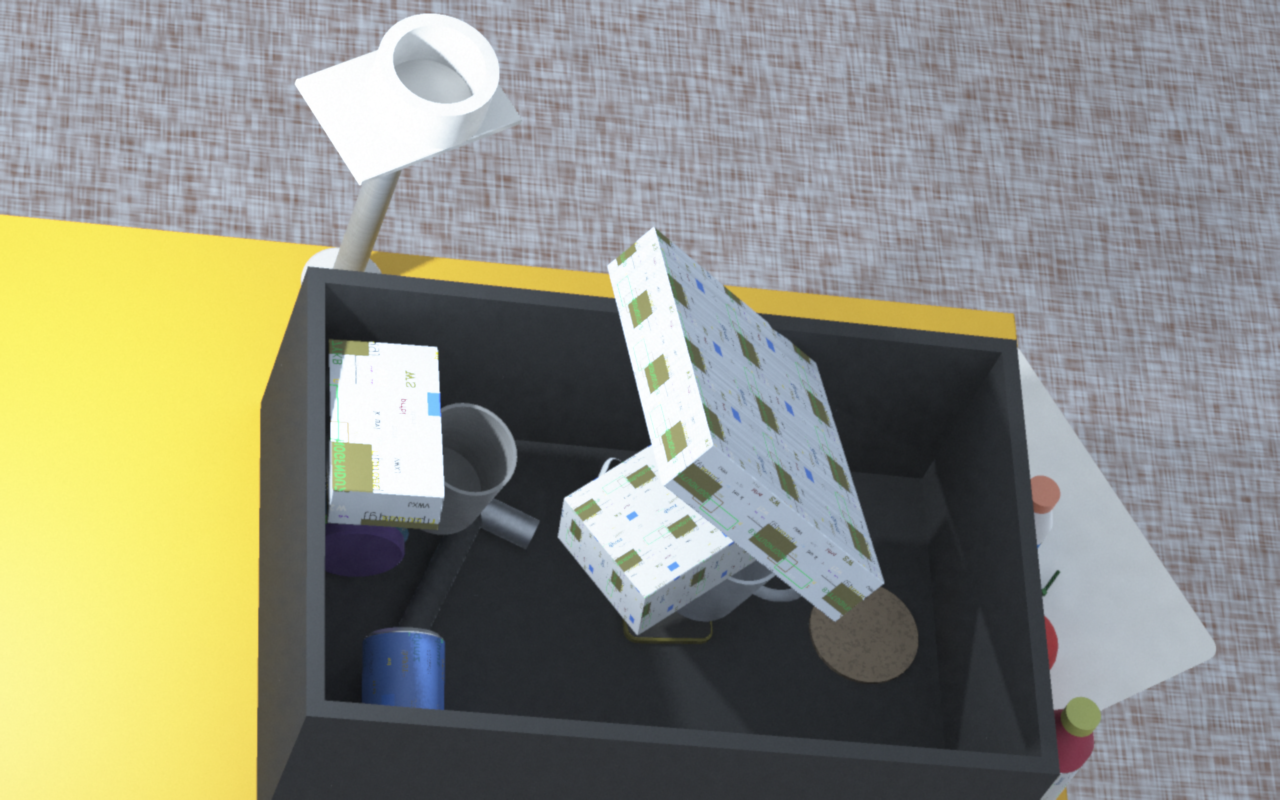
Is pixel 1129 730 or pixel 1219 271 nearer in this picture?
pixel 1129 730

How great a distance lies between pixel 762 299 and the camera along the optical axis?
11.919ft

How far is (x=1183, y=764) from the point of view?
4403mm

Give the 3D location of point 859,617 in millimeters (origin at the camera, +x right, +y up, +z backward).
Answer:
(187, -186, -3481)

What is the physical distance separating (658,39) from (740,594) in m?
1.484

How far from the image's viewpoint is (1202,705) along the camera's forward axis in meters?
4.447

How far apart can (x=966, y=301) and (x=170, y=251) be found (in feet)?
4.526

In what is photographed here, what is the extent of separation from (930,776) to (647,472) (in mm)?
335

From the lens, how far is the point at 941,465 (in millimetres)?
3525

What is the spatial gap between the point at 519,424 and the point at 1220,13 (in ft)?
5.797

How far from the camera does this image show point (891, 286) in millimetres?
4627

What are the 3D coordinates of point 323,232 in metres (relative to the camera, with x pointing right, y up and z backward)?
(-0.347, 0.184, -4.469)

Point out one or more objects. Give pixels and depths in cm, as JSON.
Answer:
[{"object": "box", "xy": [383, 435], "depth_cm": 320.7}]

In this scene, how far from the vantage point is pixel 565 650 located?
339.7 centimetres

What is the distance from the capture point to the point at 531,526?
341.9cm

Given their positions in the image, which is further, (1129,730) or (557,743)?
(1129,730)

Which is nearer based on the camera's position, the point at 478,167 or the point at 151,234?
the point at 151,234

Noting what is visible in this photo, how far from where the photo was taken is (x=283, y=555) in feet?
10.643
